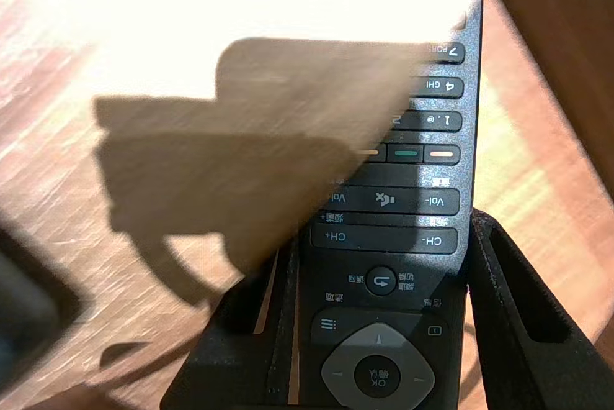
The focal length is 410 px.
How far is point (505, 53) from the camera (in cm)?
17.0
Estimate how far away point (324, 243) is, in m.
0.097
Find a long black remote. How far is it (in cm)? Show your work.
Pixel: (383, 243)
Edges: (317, 215), (469, 226)
Span in pixels = √((469 − 317)² + (226 − 215)²) = 152 px
Physical span ≈ 3.6 cm
Depth = focal length × physical span ÷ span in pixels = 410 × 3.6 ÷ 152 = 9.7 cm
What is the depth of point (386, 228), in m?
0.095
